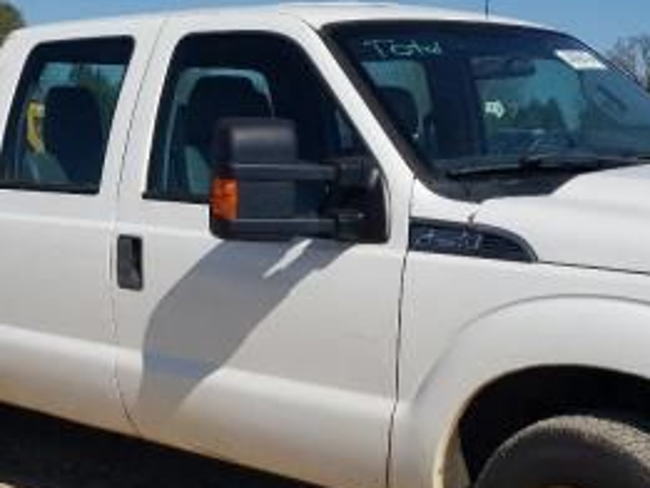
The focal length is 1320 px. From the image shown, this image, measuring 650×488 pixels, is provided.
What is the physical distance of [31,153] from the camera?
5210 mm

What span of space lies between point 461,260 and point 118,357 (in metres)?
1.55

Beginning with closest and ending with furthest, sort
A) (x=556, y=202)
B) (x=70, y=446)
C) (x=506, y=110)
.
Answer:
(x=556, y=202), (x=506, y=110), (x=70, y=446)

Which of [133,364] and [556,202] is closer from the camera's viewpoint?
[556,202]

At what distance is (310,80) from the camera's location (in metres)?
4.25

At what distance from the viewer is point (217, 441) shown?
174 inches

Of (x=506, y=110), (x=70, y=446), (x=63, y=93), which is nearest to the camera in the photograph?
(x=506, y=110)

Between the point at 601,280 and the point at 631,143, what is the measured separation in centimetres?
119

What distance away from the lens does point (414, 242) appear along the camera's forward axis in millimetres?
3785

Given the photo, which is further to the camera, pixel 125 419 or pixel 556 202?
pixel 125 419

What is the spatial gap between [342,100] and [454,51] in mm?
568

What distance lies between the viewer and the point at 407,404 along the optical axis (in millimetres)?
3823

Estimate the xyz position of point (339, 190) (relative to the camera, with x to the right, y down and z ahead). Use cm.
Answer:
(5, -15, 393)

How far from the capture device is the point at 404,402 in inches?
151

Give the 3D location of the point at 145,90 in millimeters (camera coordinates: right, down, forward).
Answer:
(-620, -526, 4729)

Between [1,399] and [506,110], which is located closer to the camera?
[506,110]

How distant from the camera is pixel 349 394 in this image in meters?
3.98

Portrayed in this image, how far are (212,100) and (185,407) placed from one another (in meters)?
1.04

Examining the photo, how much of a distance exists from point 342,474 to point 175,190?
1162mm

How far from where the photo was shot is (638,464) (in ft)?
10.8

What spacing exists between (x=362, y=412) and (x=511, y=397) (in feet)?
1.50

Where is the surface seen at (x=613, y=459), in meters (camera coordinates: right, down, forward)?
(0.74, 0.55, 3.33)

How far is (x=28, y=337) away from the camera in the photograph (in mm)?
5064
